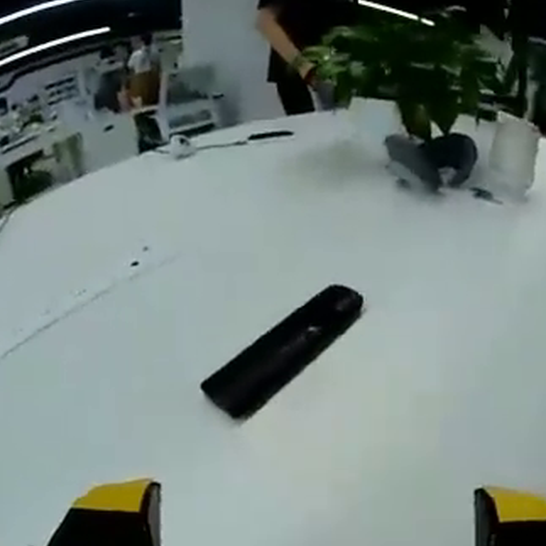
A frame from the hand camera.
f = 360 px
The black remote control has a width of 3.9 cm.
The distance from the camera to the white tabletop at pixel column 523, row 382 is 24.5 cm.
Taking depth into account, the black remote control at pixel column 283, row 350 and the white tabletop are 18.8 cm apart.
